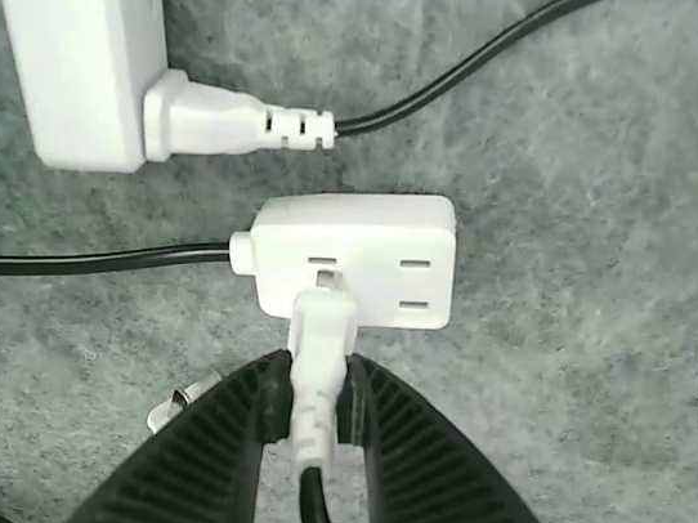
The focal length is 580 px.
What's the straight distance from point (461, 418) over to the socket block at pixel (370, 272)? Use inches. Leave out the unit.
3.0
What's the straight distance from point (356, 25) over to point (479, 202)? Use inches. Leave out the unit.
2.0
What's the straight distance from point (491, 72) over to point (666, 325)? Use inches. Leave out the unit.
3.5
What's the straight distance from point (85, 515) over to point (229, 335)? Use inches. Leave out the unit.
4.2
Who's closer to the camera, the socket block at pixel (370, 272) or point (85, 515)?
point (85, 515)
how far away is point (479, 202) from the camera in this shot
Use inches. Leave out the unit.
5.8
